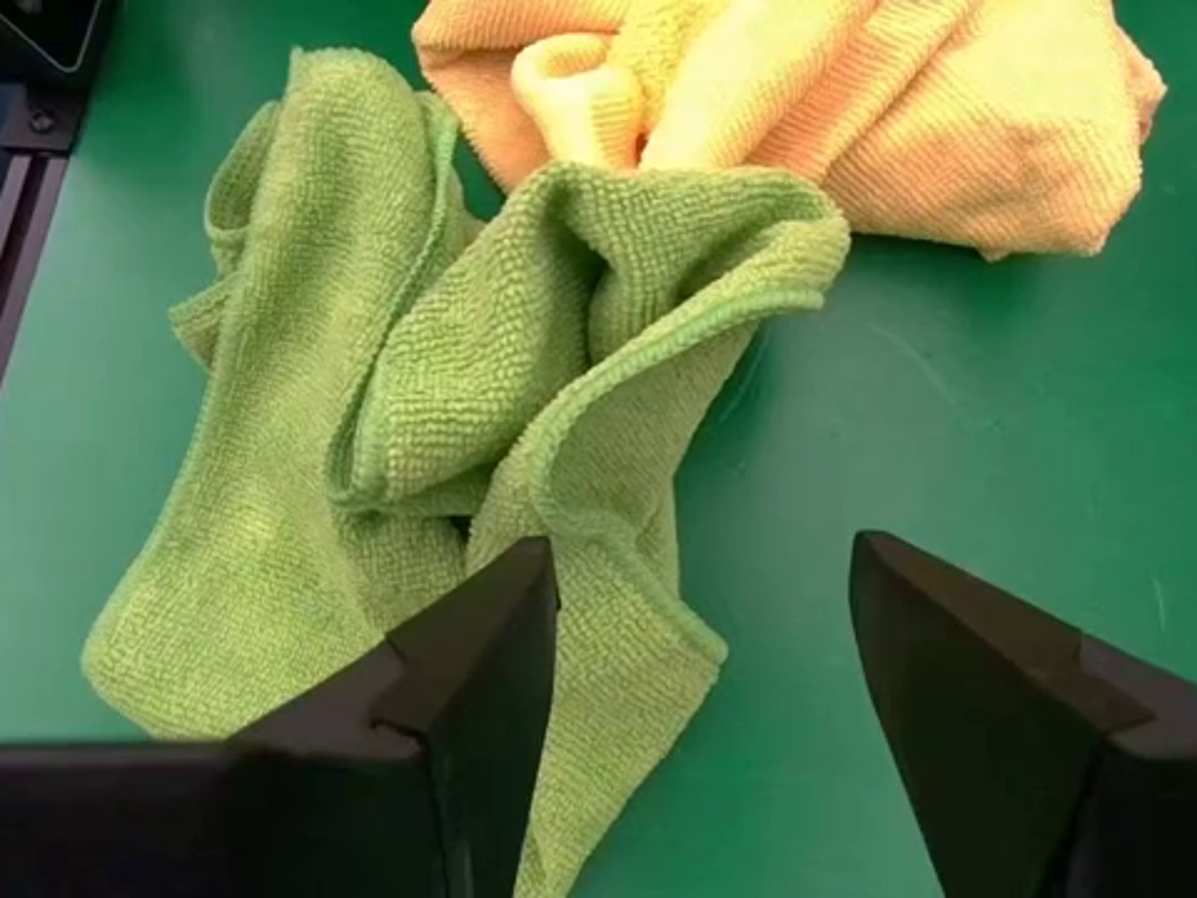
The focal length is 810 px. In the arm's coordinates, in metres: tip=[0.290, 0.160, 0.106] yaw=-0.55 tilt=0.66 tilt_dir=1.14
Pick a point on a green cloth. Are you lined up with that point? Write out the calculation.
Green cloth: at (467, 370)
Going straight down, the gripper lands at: (700, 627)
Error right in the image ≈ -0.045 m
Error up in the image ≈ 0.048 m
Image right, in the arm's axes = (cos(yaw), sin(yaw)) = (cos(-0.55), sin(-0.55)) = (0.853, -0.523)
Image up, in the arm's axes = (-sin(yaw), cos(yaw)) = (0.523, 0.853)
Move = error right · image right + error up · image up = -0.045 · (0.853, -0.523) + 0.048 · (0.523, 0.853) = (-0.013, 0.064) m
New position = tip + move = (0.290, 0.160) + (-0.013, 0.064) = (0.277, 0.224) m
Length of the move = √((-0.013)² + 0.064²) = 0.065 m
Lined up (within 0.02 m)? 0.065 ≥ 0.02, so no
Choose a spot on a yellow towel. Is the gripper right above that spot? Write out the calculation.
Yellow towel: at (956, 111)
Going straight down, the gripper lands at: (700, 627)
Error right in the image ≈ 0.065 m
Error up in the image ≈ 0.121 m
Image right, in the arm's axes = (cos(yaw), sin(yaw)) = (cos(-0.55), sin(-0.55)) = (0.853, -0.523)
Image up, in the arm's axes = (-sin(yaw), cos(yaw)) = (0.523, 0.853)
Move = error right · image right + error up · image up = 0.065 · (0.853, -0.523) + 0.121 · (0.523, 0.853) = (0.119, 0.069) m
New position = tip + move = (0.290, 0.160) + (0.119, 0.069) = (0.409, 0.229) m
Length of the move = √(0.119² + 0.069²) = 0.138 m
Lined up (within 0.02 m)? 0.138 ≥ 0.02, so no
